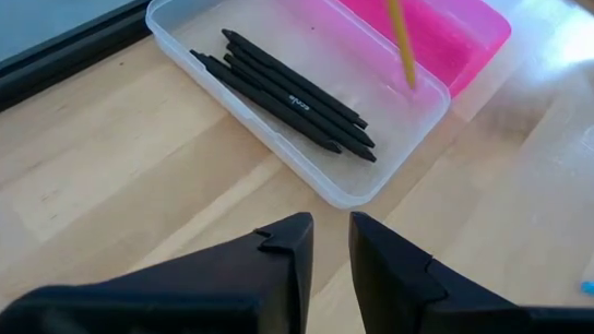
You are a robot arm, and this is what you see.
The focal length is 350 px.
1. How far apart, point to point, are the spot at pixel (574, 92) and the box near (261, 33) (cm)? Round it. Return JSON.
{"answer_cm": 33}
2. how about the box near (261, 33), is it farther than 20 cm from the camera
Return JSON.
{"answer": true}
3. What's the distance to the spot at pixel (449, 219) from the camera position (cm)? Round it. Return JSON.
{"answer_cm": 28}
4. Give the 3D distance separating the spot at pixel (238, 31) and the spot at pixel (554, 227). [cm] Round it. Return JSON.
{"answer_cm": 31}
5. I need the actual distance from the spot at pixel (556, 272) to the spot at pixel (449, 219), not the on-screen one. [cm] Round it. Return JSON.
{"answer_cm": 9}
6. Which of the spot at pixel (574, 92) or the spot at pixel (260, 40) is the shorter distance from the camera? Return JSON.
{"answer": "spot at pixel (260, 40)"}
7. Work out how far the spot at pixel (187, 15) is from the spot at pixel (260, 40). [cm] Round it. Return JSON.
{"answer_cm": 6}
8. What's the depth of the spot at pixel (556, 272) in this frame (cm)? Round it. Return JSON.
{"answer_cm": 28}
